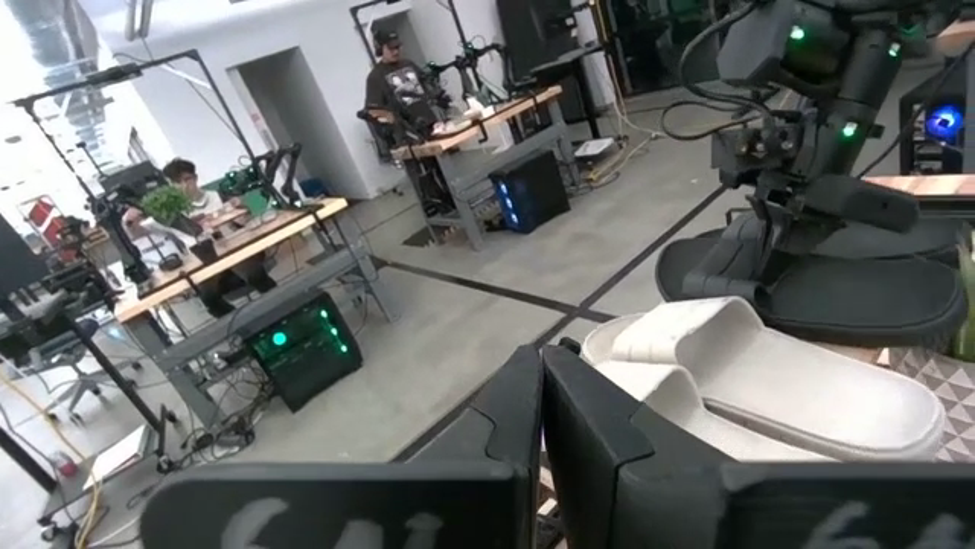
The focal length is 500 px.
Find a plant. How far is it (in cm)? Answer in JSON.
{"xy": [168, 203], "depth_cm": 256.3}
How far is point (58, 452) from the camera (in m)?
2.68
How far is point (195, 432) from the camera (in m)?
2.74
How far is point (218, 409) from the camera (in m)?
2.74
